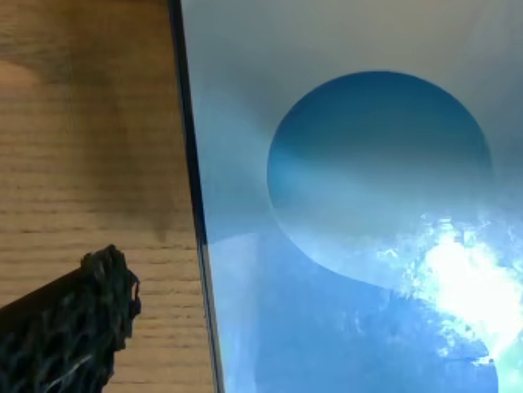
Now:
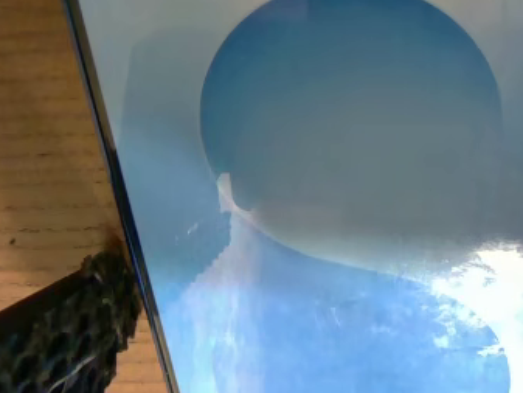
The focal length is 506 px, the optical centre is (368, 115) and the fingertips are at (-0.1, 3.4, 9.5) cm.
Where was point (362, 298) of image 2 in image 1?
[380, 311]
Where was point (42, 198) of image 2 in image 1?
[132, 223]
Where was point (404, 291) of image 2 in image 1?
[414, 307]
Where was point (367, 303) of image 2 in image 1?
[384, 316]
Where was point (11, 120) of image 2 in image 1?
[118, 160]
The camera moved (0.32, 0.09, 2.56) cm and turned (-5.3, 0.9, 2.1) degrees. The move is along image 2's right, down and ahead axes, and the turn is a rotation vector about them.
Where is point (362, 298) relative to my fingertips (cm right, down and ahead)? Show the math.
In image 1: (380, 311)
Lens distortion: small
Without the rotation = (380, 311) rotated by (5.3, -0.9, -2.1) degrees = (378, 258)
Parallax in y = 258 - 298 = -40 px
Pixels from centre = 258 - 115 = 143 px
Depth = (focal length × move down - pixels from centre × move ahead) / parallax = (506 × 0.09 - 143 × 2.56) / (-40) = (45.54 - 366.08) / (-40) = -320.54 / (-40) = 8.0 cm
Right of the camera = (x - centre x) × depth / focal length = (362 - 368) × 8.0 / 506 = -0.1 cm
Down from the camera = (y - centre y) × depth / focal length = (298 - 115) × 8.0 / 506 = 2.9 cm
From the fingertips = (right, down, depth) - fingertips = (-0.1, 2.9, 8.0) - (-0.1, 3.4, 9.5) = (0.0, -0.5, -1.5) cm
Between the fingers? maybe
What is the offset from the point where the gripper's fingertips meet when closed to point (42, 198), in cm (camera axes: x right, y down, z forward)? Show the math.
In image 1: (132, 223)
Lens distortion: small
Without the rotation = (132, 223) rotated by (5.3, -0.9, -2.1) degrees = (129, 184)
Parallax in x = 129 - 42 = 87 px
Pixels from centre = 129 - 368 = -239 px
Depth = (focal length × move right - pixels from centre × move ahead) / parallax = (506 × 0.32 - (-239) × 2.56) / 87 = (161.92 - (-611.84)) / 87 = 773.76 / 87 = 8.9 cm
Right of the camera = (x - centre x) × depth / focal length = (42 - 368) × 8.9 / 506 = -5.7 cm
Down from the camera = (y - centre y) × depth / focal length = (198 - 115) × 8.9 / 506 = 1.5 cm
From the fingertips = (right, down, depth) - fingertips = (-5.7, 1.5, 8.9) - (-0.1, 3.4, 9.5) = (-5.6, -1.9, -0.6) cm
Between the fingers? no
